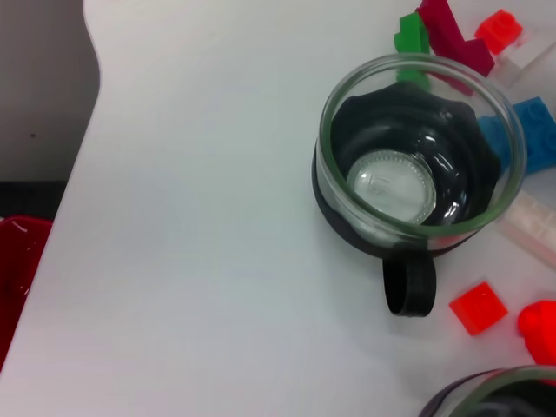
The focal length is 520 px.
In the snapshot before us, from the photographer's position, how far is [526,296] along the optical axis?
223mm

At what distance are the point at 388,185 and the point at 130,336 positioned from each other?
126 mm

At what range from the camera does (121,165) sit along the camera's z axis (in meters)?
0.236

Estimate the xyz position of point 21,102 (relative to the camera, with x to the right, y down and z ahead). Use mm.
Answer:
(-360, -148, 731)

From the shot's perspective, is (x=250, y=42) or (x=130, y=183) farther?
(x=250, y=42)

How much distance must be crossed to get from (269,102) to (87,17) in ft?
0.335

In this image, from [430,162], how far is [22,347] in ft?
0.608

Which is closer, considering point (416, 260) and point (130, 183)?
point (416, 260)

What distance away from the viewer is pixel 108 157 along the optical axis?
237 mm

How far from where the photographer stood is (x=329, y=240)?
227 millimetres

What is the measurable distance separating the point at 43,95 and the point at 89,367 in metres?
0.610

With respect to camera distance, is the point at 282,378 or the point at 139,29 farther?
the point at 139,29

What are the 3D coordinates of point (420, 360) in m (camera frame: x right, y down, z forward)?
(0.055, 0.060, 0.211)

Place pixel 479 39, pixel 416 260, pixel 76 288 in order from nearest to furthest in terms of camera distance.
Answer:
pixel 416 260 → pixel 76 288 → pixel 479 39

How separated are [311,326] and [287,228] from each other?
43 mm

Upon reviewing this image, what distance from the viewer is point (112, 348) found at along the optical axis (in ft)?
0.681

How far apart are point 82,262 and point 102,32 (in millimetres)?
117

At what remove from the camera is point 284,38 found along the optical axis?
0.866 ft

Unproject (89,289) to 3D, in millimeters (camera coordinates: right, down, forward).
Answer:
(-79, 32, 215)

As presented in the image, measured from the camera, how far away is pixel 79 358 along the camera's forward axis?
206 millimetres

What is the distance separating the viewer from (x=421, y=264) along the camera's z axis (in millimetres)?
192

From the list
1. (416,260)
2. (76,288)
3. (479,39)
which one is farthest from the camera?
(479,39)

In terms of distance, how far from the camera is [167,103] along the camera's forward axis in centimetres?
24.8
